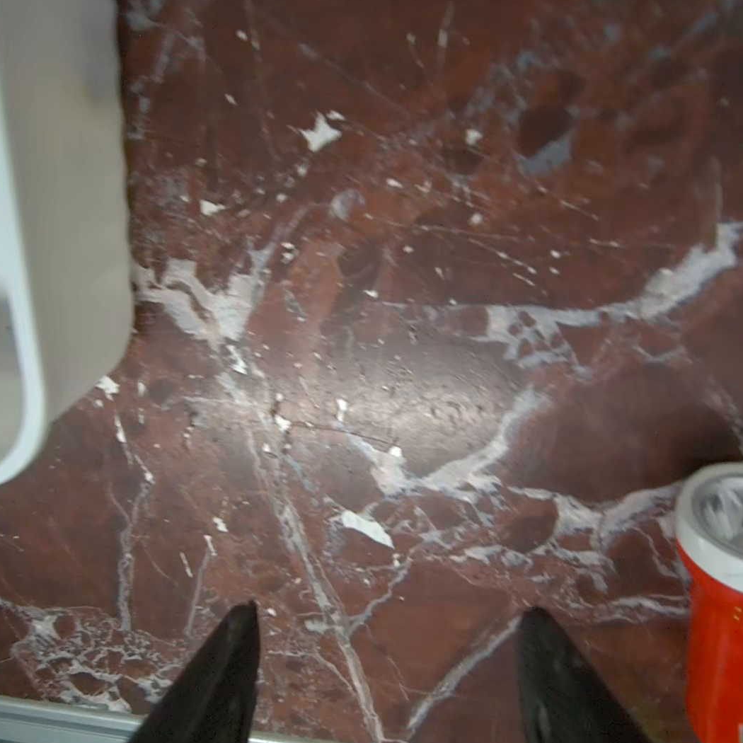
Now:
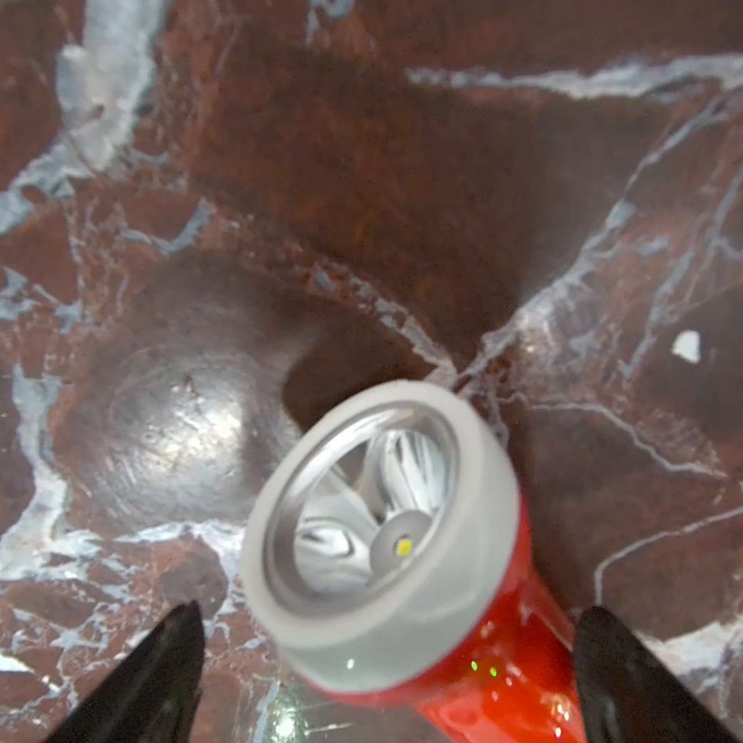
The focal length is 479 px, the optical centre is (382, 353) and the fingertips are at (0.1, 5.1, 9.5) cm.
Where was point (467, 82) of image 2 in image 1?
out of view
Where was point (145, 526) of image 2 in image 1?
[531, 486]
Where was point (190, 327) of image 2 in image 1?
[635, 397]
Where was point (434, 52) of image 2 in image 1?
out of view
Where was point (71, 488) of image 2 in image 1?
[508, 452]
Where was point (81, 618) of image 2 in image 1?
[450, 525]
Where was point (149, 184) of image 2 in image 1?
[661, 331]
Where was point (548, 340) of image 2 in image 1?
out of view
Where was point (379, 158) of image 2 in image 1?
out of view
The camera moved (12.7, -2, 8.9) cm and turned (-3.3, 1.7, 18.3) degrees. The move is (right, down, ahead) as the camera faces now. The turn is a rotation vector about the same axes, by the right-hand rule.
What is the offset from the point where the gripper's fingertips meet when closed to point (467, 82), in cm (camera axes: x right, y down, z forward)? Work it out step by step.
Same point in image 1: out of view, so can't triangulate
Estimated depth ≈ 7.7 cm
Right of the camera ≈ 1.4 cm
Down from the camera ≈ -4.1 cm
From the fingertips = (right, down, depth) - fingertips = (1.4, -4.1, 7.7) - (0.1, 5.1, 9.5) = (1.3, -9.2, -1.8) cm
Between the fingers? no
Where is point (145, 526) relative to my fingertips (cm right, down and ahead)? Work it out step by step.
Same point in image 1: (531, 486)
Lens distortion: small
Corrected for the turn = (531, 486) rotated by (3.3, -1.7, -18.3) degrees = (543, 406)
Disparity in x = 543 - 145 = 398 px
Pixels from centre = 543 - 382 = 161 px
Depth = (focal length × move right - pixels from centre × move ahead) / disparity = (479 × 12.7 - 161 × 8.9) / 398 = (6083.3 - 1432.9) / 398 = 4650.4 / 398 = 11.7 cm
Right of the camera ≈ -5.8 cm
Down from the camera ≈ 3.9 cm
From the fingertips = (right, down, depth) - fingertips = (-5.8, 3.9, 11.7) - (0.1, 5.1, 9.5) = (-5.9, -1.2, 2.2) cm
Between the fingers? no
